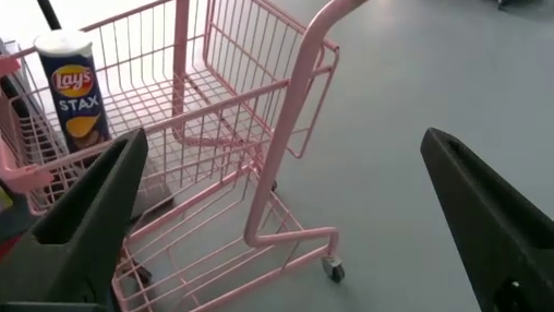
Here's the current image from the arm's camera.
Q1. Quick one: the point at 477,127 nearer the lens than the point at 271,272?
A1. Nope

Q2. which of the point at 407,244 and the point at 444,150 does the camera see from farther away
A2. The point at 407,244

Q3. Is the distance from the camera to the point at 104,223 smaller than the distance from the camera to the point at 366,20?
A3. Yep

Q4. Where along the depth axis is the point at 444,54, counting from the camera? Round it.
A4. 202 centimeters

